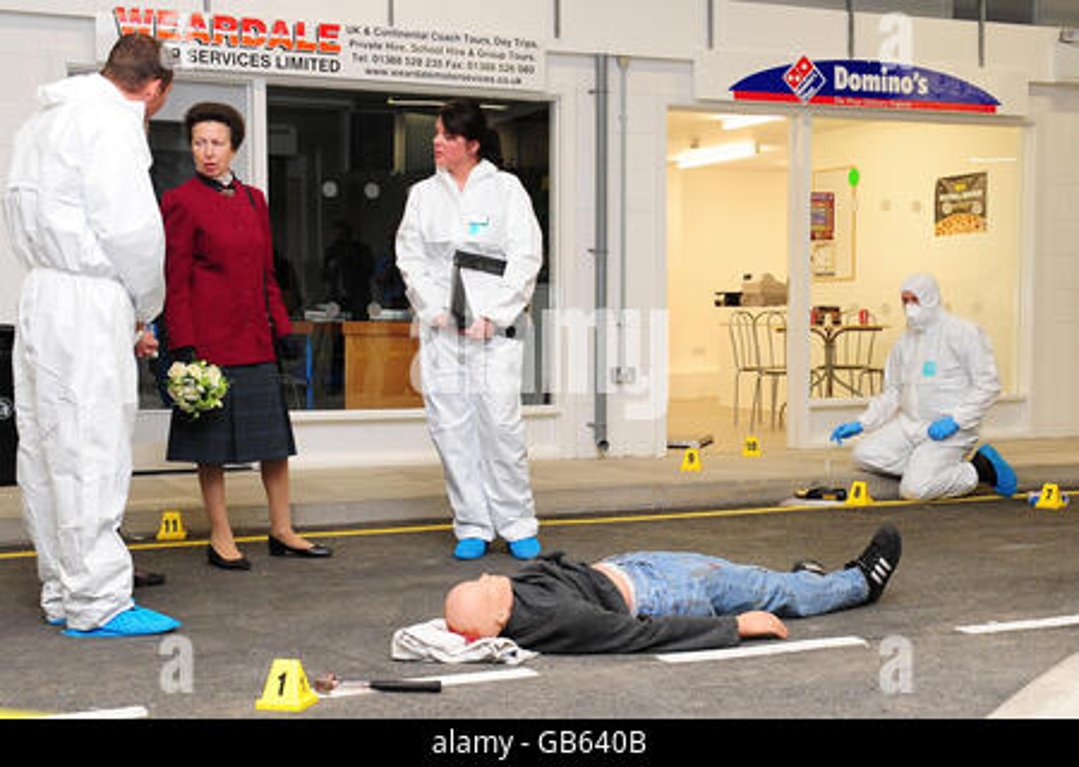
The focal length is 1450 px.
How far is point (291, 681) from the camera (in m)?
4.391
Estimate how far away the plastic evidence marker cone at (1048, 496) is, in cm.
918.8
